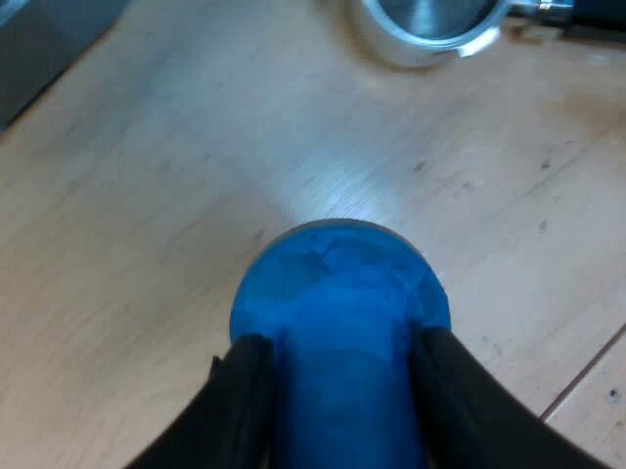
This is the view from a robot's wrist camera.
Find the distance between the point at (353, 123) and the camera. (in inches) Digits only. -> 10.1
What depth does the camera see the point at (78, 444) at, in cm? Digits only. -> 24.4
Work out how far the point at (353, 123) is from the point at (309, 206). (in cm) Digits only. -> 4.1
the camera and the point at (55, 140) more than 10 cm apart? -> Yes
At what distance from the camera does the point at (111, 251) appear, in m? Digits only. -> 0.244
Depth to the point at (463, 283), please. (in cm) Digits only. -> 26.7
